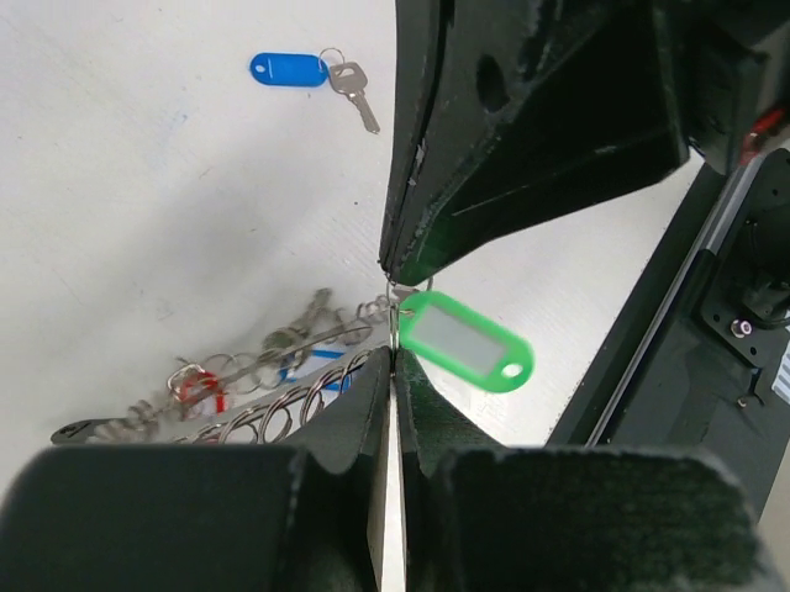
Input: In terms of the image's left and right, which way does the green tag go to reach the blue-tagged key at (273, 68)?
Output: left
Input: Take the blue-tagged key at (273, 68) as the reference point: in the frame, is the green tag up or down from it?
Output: down
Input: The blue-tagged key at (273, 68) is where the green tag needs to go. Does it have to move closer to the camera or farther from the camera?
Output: farther
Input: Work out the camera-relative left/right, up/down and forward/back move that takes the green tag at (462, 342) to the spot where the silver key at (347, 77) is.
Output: 5 cm left, 16 cm up and 16 cm forward
